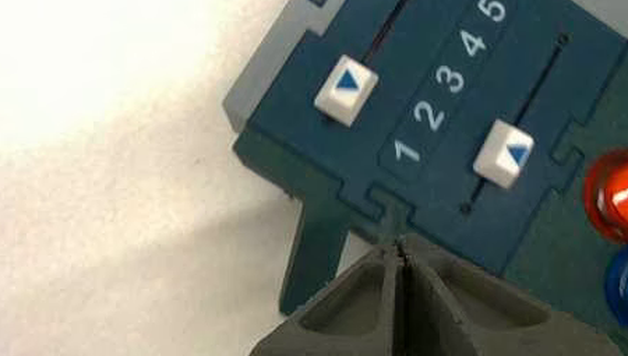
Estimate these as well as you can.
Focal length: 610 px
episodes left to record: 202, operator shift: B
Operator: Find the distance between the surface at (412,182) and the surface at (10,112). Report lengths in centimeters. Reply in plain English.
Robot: A straight line from the surface at (412,182) to the surface at (10,112) would be 18.9 centimeters long.
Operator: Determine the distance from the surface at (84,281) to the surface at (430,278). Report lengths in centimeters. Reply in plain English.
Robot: The straight-line distance between the surface at (84,281) and the surface at (430,278) is 21.5 centimeters.
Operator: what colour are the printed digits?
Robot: white
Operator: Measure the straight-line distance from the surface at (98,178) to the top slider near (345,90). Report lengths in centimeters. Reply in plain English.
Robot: The Euclidean distance from the surface at (98,178) to the top slider near (345,90) measures 14.6 centimeters.
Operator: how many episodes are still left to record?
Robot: There are 202 episodes left to record.
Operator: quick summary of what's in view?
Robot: A dark gripper is over a teal task board with two sliders, a 1 to 5 scale and parts of a red and a blue round piece at the right edge, all on a pale surface.
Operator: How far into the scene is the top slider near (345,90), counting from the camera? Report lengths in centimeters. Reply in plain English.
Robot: The top slider near (345,90) sits 18.8 centimeters from the camera.
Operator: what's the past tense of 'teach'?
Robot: The past tense of 'teach' is 'taught'.
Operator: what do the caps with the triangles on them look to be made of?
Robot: hard plastic
